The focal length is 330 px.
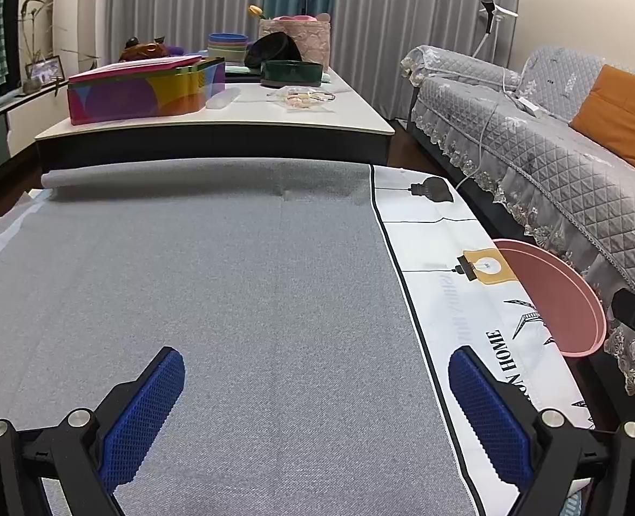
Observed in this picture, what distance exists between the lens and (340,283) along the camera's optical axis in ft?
1.064

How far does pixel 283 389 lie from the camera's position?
22.7 cm

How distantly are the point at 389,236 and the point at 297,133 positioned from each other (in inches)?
7.36

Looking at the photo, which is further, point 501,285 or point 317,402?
point 501,285

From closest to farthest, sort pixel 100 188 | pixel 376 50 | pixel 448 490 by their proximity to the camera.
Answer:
pixel 448 490
pixel 100 188
pixel 376 50

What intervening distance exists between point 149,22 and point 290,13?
971mm

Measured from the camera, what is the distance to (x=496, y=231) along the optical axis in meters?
1.013

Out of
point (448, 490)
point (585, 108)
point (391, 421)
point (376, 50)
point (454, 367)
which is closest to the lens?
point (454, 367)

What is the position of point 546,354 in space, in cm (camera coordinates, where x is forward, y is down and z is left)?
(24.7, 9.1, -21.4)

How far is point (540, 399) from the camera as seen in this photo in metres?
0.215

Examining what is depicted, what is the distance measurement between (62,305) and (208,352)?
166 mm

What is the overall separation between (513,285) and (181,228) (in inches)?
15.25

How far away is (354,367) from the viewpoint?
0.248 metres

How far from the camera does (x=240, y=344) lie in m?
0.255

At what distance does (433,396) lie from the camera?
0.749 ft

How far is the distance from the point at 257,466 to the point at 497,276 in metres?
0.306

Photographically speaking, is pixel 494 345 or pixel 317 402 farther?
pixel 494 345

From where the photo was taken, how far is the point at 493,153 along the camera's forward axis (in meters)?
0.949

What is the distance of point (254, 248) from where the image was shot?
1.164 feet

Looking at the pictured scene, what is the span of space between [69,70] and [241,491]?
2.145 metres

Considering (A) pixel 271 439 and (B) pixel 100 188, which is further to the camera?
(B) pixel 100 188

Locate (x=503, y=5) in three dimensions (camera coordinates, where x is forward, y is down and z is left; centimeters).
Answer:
(160.2, -183.9, -135.6)

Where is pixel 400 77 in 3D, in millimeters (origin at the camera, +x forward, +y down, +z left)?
(2019, -1254, -576)
